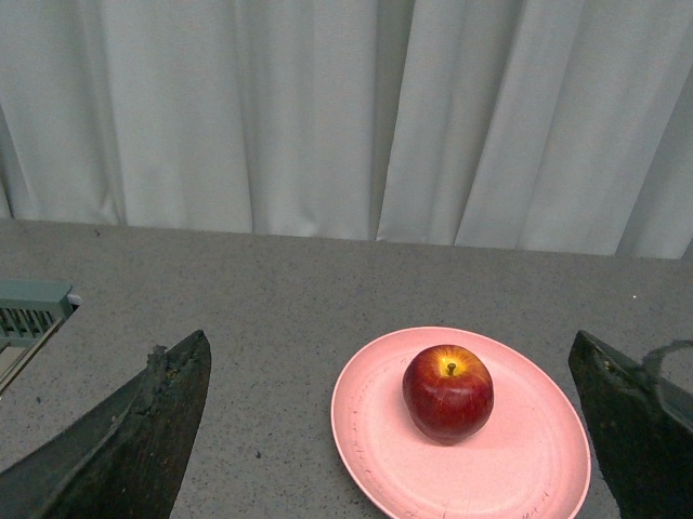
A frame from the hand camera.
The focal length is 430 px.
(1) I need the actual distance from the point at (x=196, y=248) to the grey-green vented box @ (x=31, y=308), not the on-screen one. Measure in meters.
Solution: 0.220
(2) How much distance separates the camera from the grey-green vented box @ (x=31, y=308)? Measure in meters.
Solution: 0.540
(3) How far does the camera sit from the plate @ (x=520, y=466)? Measure in meters.
Solution: 0.373
(4) How much distance separates the camera from the apple @ (x=449, y=393)? Measure in meters.
Solution: 0.353
